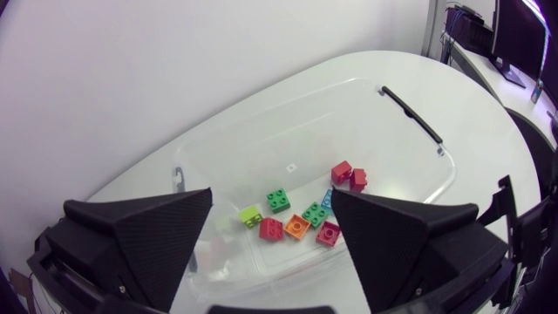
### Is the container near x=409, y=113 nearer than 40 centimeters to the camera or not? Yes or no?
Yes.

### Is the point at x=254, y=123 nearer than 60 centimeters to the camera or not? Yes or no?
Yes.

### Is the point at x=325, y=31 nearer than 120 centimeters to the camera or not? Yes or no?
Yes.

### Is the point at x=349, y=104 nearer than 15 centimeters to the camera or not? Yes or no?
No.

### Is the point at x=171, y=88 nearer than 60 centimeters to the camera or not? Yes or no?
Yes.

